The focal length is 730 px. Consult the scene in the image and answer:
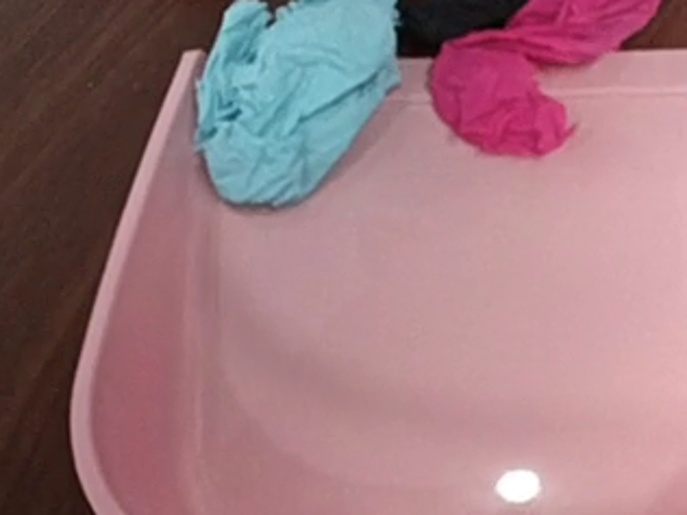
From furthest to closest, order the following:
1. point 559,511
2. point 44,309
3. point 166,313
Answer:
1. point 44,309
2. point 166,313
3. point 559,511

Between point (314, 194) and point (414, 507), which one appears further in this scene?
point (314, 194)

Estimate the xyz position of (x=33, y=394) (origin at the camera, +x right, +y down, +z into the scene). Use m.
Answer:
(-0.076, 0.031, 0.167)

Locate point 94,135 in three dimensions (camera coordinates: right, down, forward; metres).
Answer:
(-0.067, -0.033, 0.188)

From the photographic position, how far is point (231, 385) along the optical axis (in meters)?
0.14

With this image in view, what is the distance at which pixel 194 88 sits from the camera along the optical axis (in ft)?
0.53

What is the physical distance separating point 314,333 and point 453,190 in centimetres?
4.0

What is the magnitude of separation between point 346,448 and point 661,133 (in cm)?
9.1

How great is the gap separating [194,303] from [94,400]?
0.125 ft

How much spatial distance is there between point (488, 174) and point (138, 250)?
0.07 meters

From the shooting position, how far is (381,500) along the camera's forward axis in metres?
0.12

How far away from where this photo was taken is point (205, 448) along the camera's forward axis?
134 millimetres

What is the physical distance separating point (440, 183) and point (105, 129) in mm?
94

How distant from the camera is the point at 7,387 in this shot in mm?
169

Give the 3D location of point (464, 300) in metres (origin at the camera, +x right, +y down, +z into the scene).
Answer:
(0.023, 0.008, 0.137)

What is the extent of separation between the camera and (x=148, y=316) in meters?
0.13

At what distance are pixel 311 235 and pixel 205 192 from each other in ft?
0.09

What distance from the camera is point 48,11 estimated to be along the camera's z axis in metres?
0.21

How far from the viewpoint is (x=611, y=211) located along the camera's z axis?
138 millimetres

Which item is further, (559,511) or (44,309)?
(44,309)

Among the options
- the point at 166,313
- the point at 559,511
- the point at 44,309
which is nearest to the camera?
the point at 559,511

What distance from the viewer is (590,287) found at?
133 millimetres
